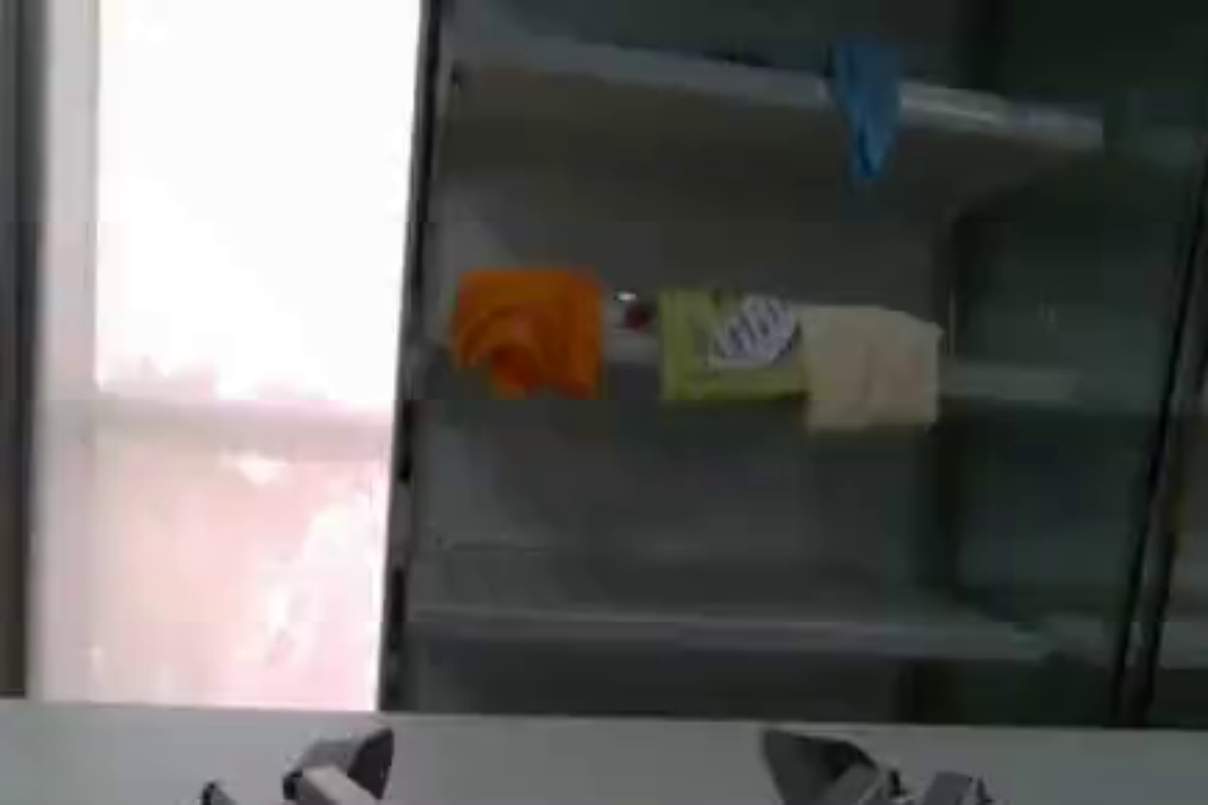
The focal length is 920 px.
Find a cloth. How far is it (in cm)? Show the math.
Position in the image: (529, 320)
Edges: (454, 333), (601, 333)
Span in pixels = 601 − 454 = 147 px
Real span ≈ 18.0 cm
Depth = focal length × real span ÷ span in pixels = 920 × 18.0 ÷ 147 = 112.7 cm
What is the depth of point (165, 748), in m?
0.54
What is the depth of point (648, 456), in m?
1.55
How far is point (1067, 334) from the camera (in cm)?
131.5
